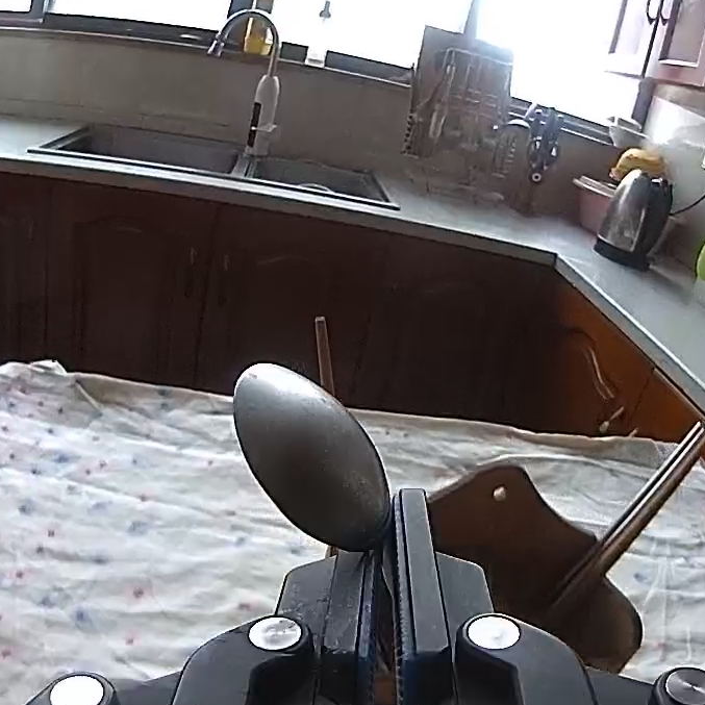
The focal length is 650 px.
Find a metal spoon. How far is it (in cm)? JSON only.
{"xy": [310, 460], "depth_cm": 10.1}
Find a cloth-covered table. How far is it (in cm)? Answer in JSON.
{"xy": [76, 549], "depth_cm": 39.7}
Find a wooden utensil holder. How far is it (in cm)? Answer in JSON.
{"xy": [513, 528], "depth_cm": 29.9}
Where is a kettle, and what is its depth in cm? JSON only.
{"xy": [635, 221], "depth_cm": 140.4}
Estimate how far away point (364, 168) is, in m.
1.741
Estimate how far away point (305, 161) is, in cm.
160.8
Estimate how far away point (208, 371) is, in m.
1.376
